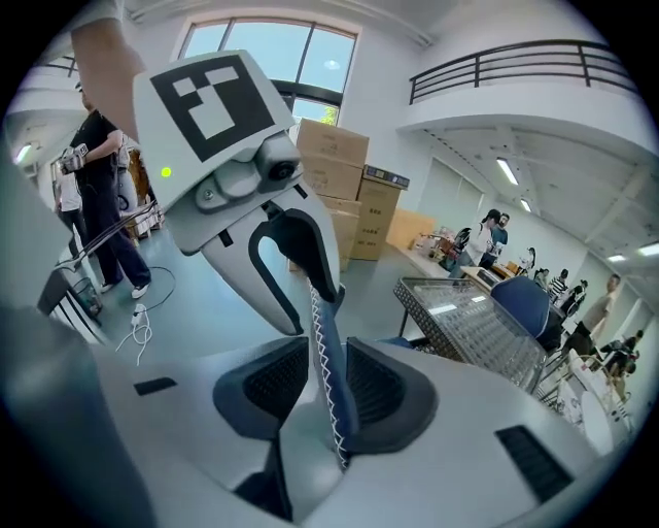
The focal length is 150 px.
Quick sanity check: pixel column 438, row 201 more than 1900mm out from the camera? Yes
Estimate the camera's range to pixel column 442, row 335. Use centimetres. It's about 37.9cm away.
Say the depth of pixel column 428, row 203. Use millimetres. Maybe 3662mm.
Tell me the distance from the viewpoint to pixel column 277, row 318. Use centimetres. Maybe 12.0cm.
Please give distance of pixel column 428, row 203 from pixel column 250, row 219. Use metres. Looks like 4.783m.
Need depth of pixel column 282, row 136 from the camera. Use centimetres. Maybe 10.1cm.
